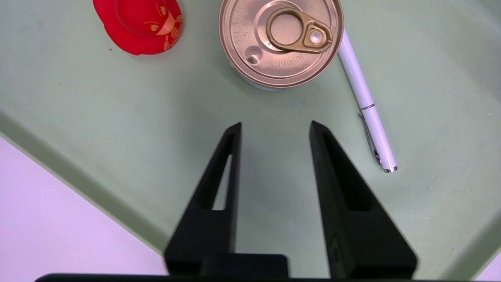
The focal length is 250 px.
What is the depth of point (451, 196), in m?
0.182
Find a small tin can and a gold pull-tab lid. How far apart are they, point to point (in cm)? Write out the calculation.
Small tin can: at (280, 34), depth ≈ 13.7 cm
Gold pull-tab lid: at (314, 42), depth ≈ 13.7 cm
Offset in the image plane ≈ 1.8 cm
Depth offset = 13.7 − 13.7 = 0.0 cm
Distance = √(offset in the image plane² + depth offset²) = √(1.8² + 0.0²) = 1.8 cm
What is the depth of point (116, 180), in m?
0.177
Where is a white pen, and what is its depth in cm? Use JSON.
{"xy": [374, 130], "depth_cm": 17.1}
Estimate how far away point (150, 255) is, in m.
0.183
